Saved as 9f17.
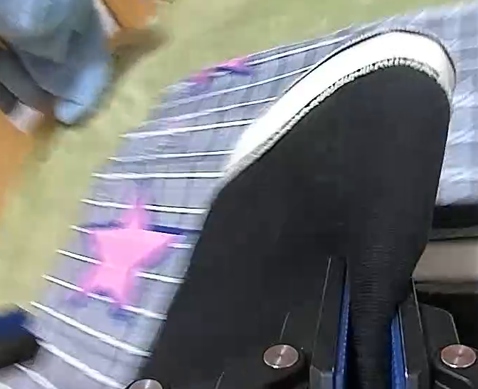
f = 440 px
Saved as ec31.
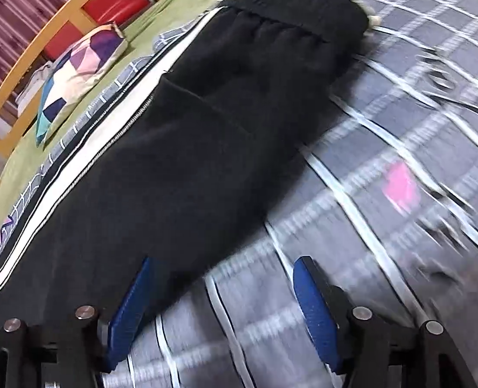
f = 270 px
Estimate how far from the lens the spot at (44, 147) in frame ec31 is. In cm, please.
57.2 cm.
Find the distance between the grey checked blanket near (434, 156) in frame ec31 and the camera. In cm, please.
10.8 cm.
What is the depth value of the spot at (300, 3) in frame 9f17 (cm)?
68.9 cm.
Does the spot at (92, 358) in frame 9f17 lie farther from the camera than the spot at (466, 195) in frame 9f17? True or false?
True.
